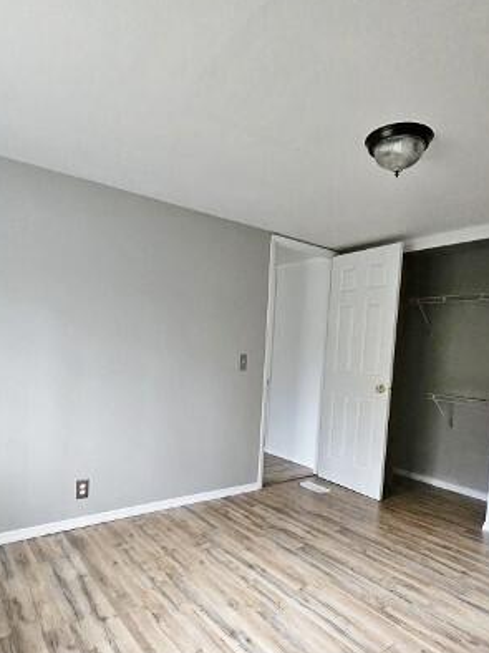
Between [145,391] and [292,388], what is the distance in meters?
2.06

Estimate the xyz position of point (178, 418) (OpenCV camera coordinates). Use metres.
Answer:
(-0.51, 0.73, 3.15)

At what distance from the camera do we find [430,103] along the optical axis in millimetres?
1851

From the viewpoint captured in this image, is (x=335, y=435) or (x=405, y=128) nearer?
(x=405, y=128)

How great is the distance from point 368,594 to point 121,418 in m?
1.90

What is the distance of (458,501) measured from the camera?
3546 mm

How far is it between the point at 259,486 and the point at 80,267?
229 centimetres

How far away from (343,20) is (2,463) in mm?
2627

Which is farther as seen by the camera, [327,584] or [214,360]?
[214,360]

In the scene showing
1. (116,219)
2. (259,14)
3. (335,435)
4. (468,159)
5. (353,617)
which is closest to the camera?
(259,14)

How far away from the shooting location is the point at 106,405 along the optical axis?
2.82 m

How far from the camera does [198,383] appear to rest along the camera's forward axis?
3.27 m

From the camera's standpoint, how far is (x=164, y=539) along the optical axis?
253cm

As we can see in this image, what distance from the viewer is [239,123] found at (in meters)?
2.11

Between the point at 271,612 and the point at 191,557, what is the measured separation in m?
0.67

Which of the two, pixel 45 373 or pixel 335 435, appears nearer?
pixel 45 373

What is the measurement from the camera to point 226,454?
3420 millimetres

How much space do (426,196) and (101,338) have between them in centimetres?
223

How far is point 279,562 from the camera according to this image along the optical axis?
2284mm

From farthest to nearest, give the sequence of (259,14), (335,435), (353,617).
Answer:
1. (335,435)
2. (353,617)
3. (259,14)

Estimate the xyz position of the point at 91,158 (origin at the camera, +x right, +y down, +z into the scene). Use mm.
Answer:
(-846, -887, 2573)

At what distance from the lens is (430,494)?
3704 mm

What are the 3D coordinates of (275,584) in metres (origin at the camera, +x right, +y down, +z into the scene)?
(0.17, 1.39, 2.05)
